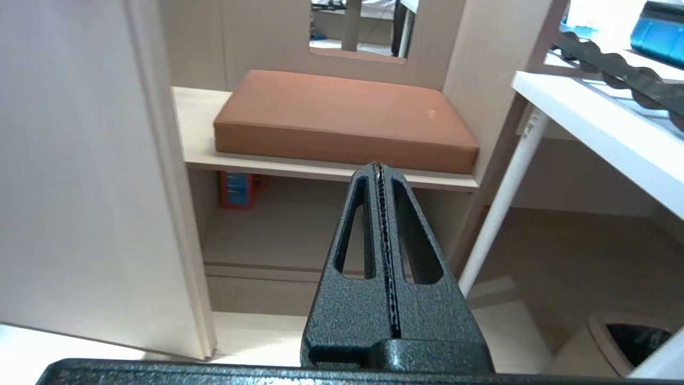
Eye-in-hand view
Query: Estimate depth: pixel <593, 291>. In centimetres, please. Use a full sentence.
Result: From the viewpoint of this photo, pixel <593, 291> is 120.4 centimetres away.
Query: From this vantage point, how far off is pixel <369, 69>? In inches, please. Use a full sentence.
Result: The distance from the camera to pixel <369, 69> is 46.9 inches.
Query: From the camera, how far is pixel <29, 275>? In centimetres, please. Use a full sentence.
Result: The depth of pixel <29, 275> is 78.1 centimetres.
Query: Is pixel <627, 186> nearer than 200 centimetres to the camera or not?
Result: yep
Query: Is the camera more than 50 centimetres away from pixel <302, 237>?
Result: yep
